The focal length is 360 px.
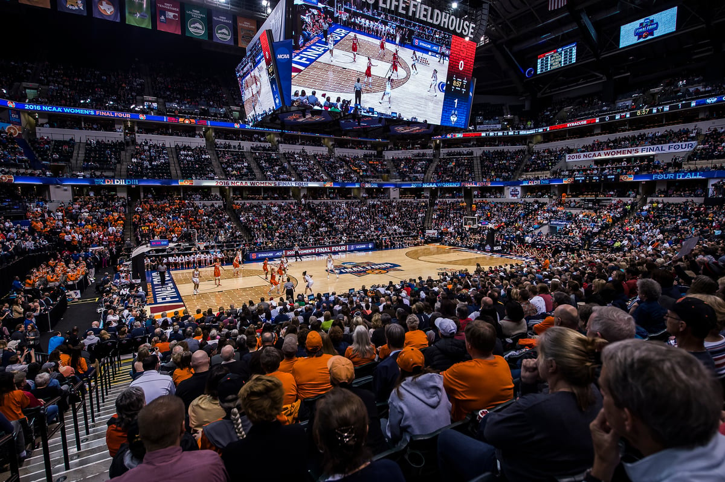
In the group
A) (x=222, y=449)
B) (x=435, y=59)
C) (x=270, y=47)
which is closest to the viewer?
(x=222, y=449)

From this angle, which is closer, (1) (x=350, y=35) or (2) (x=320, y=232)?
(1) (x=350, y=35)

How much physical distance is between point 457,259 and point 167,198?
29680 millimetres

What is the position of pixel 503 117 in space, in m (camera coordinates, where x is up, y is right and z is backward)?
(18.86, 21.53, -54.44)

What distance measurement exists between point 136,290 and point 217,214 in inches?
704

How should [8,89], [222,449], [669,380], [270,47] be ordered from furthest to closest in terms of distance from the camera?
1. [8,89]
2. [270,47]
3. [222,449]
4. [669,380]

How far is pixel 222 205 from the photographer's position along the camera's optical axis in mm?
38625

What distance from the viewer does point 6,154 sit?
26.6 m

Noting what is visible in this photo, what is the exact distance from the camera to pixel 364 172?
51.1m

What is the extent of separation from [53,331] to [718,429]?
62.1ft

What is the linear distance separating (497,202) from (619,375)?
167 feet

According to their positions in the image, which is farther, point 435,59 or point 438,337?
point 435,59

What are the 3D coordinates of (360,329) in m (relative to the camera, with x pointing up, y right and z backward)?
(-1.30, -0.02, -5.24)

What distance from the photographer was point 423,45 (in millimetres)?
24203

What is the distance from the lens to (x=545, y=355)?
2311 mm

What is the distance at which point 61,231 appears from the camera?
2512 centimetres

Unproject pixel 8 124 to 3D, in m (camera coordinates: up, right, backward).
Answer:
(9.83, -29.91, -30.16)

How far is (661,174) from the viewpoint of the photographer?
34.4m

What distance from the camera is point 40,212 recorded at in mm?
25688

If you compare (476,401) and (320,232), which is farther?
(320,232)

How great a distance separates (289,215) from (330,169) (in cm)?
1138

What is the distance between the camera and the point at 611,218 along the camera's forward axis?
3384cm

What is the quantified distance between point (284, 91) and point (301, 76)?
4.15 ft
